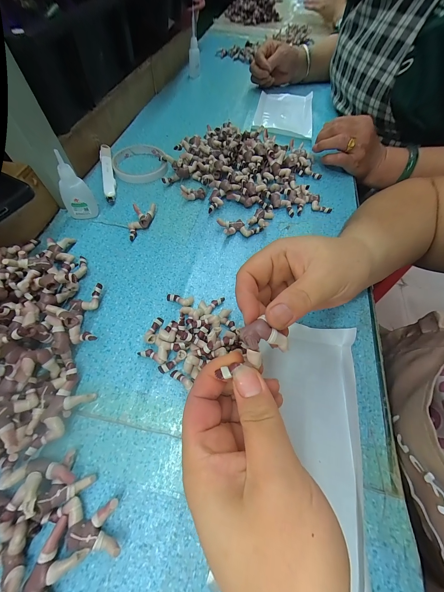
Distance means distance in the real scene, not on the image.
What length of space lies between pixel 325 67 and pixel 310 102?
0.140 metres

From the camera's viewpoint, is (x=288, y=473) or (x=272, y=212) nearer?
(x=288, y=473)

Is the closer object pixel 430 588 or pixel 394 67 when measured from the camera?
pixel 430 588

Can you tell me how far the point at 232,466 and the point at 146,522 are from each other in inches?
4.41

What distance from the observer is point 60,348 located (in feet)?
0.635

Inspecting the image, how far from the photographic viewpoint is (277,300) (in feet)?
0.480

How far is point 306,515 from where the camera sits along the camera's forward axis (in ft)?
0.294

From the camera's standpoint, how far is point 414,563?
6.40 inches

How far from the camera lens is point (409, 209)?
0.239m

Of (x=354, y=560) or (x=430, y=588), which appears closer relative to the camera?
(x=354, y=560)

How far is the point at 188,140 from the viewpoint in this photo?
390 millimetres

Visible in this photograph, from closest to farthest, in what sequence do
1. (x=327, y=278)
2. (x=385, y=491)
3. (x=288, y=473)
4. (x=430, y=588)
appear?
1. (x=288, y=473)
2. (x=327, y=278)
3. (x=385, y=491)
4. (x=430, y=588)

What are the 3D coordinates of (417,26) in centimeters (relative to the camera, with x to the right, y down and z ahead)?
(26.7, -36.9, 30.6)

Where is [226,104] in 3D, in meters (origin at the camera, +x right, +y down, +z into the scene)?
(0.010, -0.425, 0.493)

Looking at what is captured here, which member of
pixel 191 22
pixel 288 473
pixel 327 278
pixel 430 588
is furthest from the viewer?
pixel 191 22

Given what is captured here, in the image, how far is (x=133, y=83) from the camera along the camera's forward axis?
0.418m

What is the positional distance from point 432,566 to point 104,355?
0.382 metres

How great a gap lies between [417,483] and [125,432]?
248 millimetres

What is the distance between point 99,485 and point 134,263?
0.206 meters

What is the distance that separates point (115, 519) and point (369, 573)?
0.180 metres

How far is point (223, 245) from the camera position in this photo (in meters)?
0.291

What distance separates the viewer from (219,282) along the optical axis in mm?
263

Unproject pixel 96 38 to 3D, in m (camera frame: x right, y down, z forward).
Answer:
(-0.170, -0.348, 0.297)
